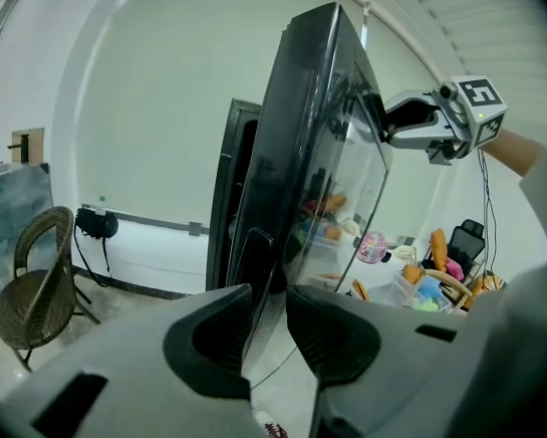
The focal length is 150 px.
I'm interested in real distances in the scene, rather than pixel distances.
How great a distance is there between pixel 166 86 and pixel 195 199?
67.6cm

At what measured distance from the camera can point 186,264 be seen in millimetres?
775

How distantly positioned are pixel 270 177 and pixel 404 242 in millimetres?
2345

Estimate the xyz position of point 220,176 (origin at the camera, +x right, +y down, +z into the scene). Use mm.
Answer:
(-103, -83, 277)

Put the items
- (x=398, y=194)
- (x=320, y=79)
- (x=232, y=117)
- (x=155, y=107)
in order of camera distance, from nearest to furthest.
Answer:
(x=320, y=79)
(x=232, y=117)
(x=155, y=107)
(x=398, y=194)

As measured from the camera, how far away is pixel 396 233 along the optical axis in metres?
1.486

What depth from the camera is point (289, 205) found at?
0.270ft

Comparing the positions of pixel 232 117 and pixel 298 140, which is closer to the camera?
pixel 298 140

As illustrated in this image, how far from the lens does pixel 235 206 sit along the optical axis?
0.311 meters

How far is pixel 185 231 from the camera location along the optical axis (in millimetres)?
937

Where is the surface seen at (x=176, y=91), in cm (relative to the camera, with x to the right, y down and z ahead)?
(-51.3, -67.3, 56.3)

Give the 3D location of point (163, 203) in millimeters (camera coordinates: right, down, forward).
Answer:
(-689, -91, 814)

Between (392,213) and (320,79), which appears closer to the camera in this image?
(320,79)

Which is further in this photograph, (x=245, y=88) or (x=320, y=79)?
(x=245, y=88)

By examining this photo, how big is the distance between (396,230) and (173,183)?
2126 millimetres

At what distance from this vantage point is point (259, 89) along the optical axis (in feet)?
2.189

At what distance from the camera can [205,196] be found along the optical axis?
2.829 ft

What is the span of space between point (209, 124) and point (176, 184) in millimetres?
397

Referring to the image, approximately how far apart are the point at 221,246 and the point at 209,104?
76.7 cm

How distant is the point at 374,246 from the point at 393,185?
1.954 ft

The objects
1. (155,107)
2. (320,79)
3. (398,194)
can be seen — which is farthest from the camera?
(398,194)

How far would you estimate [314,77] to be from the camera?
6.1 centimetres

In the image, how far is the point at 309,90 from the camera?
6.4 cm
